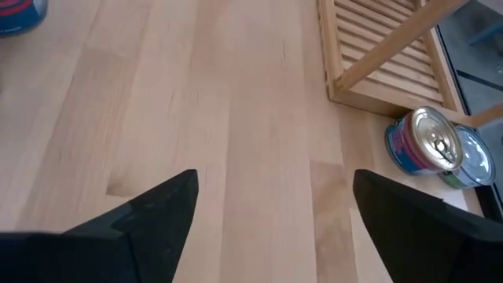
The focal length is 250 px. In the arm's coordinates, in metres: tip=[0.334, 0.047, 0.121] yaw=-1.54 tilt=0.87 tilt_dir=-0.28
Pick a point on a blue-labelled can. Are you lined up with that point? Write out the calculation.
Blue-labelled can: pixel (23, 12)
Spot straight below the gripper: (214, 222)
Gap right in the image ~ -0.172 m
Gap up in the image ~ 0.147 m
Image right, in the arm's axes = (cos(yaw), sin(yaw)) = (cos(-1.54), sin(-1.54)) = (0.031, -1.000)
Image up, in the arm's axes = (-sin(yaw), cos(yaw)) = (1.000, 0.031)
Move = gap right * image right + gap up * image up = -0.172 * (0.031, -1.000) + 0.147 * (1.000, 0.031) = (0.142, 0.177) m
Target = tip + move = (0.334, 0.047) + (0.142, 0.177) = (0.476, 0.224) m
Distance to move = sqrt(0.142**2 + 0.177**2) = 0.227 m
Lined up (within 0.02 m)? 0.227 >= 0.02, so no
